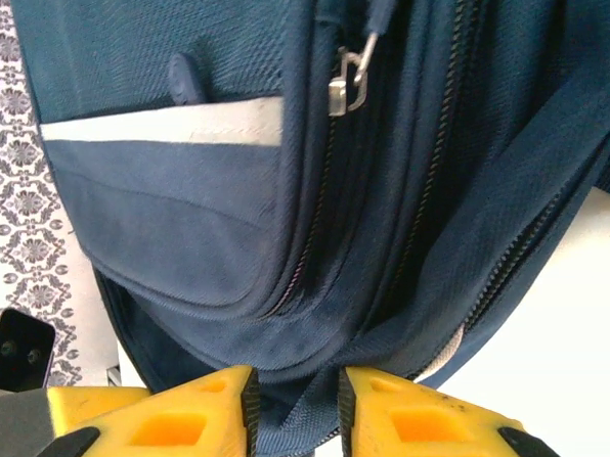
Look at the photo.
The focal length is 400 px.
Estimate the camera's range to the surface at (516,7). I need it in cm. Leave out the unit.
7.0
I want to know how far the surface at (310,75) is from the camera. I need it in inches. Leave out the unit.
2.8
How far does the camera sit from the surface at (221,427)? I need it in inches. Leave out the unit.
2.5
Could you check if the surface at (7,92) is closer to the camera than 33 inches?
Yes.
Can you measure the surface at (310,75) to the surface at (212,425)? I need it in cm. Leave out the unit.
6.2
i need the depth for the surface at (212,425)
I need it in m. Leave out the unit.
0.064
